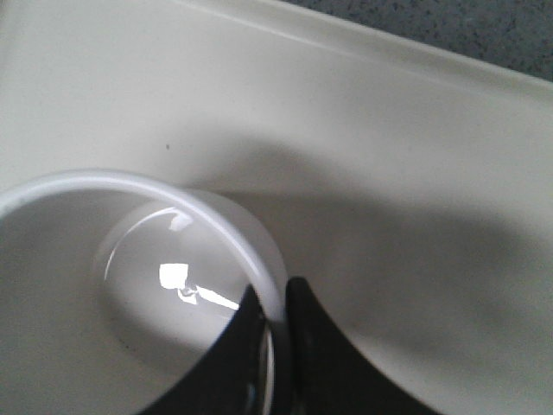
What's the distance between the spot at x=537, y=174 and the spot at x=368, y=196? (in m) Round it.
0.07 m
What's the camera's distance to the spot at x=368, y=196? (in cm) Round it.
19 cm
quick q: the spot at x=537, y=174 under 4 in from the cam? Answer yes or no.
no
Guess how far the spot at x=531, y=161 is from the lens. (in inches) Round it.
7 in
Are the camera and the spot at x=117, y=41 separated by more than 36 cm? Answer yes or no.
no
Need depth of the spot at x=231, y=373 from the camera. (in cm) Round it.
7 cm
